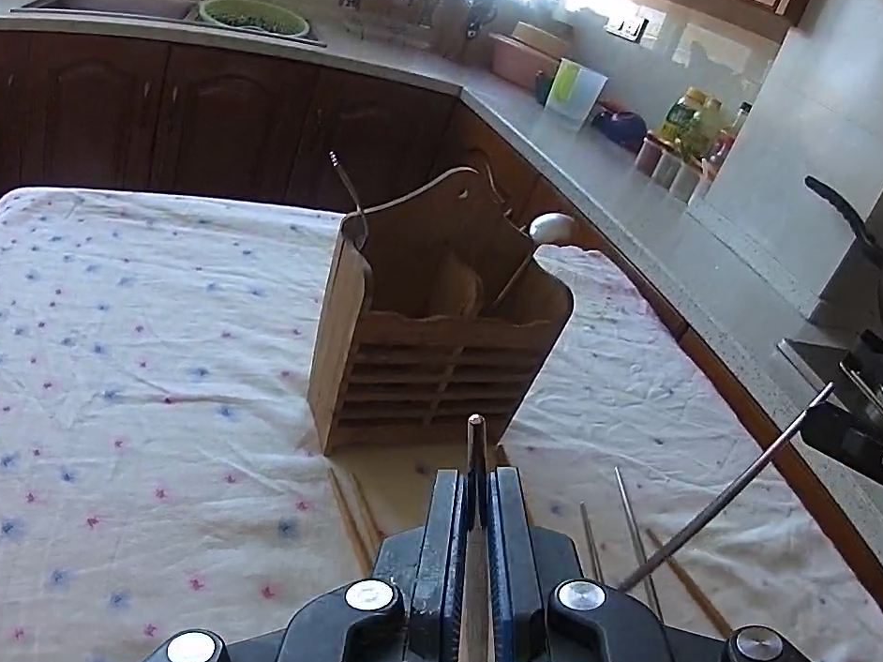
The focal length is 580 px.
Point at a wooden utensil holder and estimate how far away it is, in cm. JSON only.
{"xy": [411, 355], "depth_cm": 34.8}
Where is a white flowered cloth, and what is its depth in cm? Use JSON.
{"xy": [104, 470], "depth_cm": 28.9}
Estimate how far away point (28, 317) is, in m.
0.350
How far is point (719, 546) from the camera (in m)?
0.431
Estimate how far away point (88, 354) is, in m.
0.351
